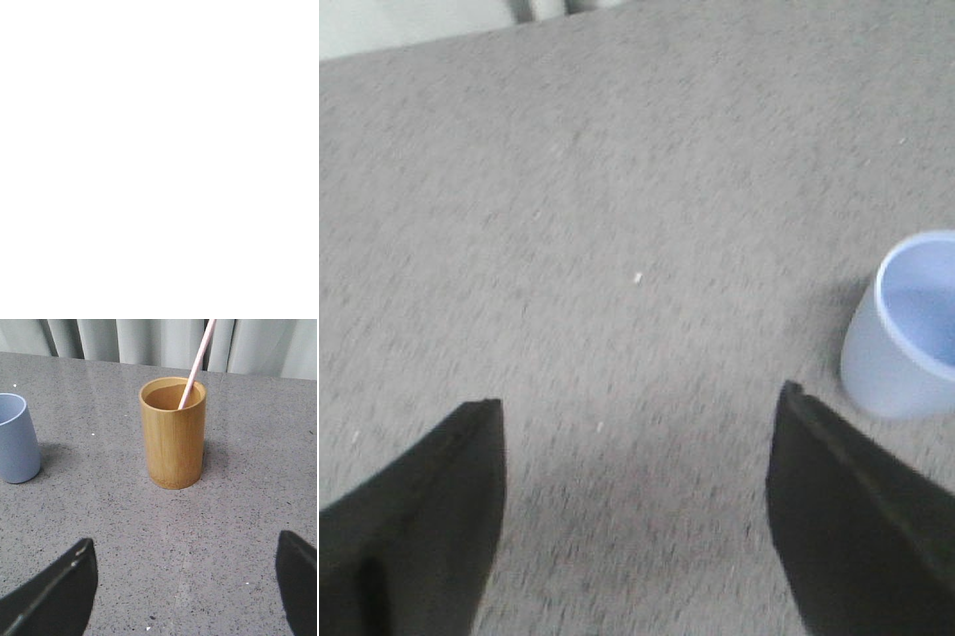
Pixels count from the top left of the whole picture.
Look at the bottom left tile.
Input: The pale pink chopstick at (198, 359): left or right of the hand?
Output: right
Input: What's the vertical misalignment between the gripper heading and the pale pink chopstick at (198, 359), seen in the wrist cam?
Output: up: 0.057 m
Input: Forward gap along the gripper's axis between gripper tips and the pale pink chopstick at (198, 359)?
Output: 0.325 m
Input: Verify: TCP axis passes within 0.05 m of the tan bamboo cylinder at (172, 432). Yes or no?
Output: yes
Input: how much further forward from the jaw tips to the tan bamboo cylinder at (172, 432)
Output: 0.270 m
